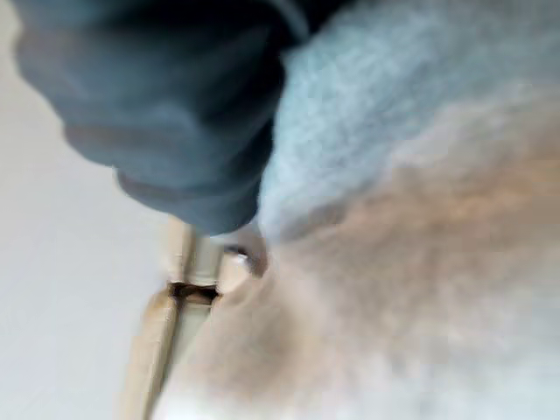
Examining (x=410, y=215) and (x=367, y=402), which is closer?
(x=367, y=402)

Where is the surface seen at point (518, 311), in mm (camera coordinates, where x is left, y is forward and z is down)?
(-61, 68, 22)

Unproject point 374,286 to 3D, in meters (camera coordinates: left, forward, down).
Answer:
(-0.034, 0.088, 0.020)

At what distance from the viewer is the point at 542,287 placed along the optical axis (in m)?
0.073

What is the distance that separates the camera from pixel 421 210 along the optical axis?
0.068 metres

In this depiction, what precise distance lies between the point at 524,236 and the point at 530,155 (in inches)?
0.72

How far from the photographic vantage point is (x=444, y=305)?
77 mm

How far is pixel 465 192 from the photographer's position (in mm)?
64

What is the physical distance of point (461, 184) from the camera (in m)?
0.066

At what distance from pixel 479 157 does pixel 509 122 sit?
14 mm

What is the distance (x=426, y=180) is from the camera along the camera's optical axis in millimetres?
73

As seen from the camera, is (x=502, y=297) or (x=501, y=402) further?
(x=502, y=297)

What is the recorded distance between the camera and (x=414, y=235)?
0.212ft

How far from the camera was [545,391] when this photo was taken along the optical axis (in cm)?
4.1

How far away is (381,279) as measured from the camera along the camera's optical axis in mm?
84

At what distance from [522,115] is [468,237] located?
3.9 cm

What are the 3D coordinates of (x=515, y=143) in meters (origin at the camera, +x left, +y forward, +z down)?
(-0.058, 0.065, -0.019)

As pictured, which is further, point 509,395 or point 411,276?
point 411,276

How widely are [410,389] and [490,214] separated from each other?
0.039 meters

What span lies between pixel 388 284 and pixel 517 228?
0.033m
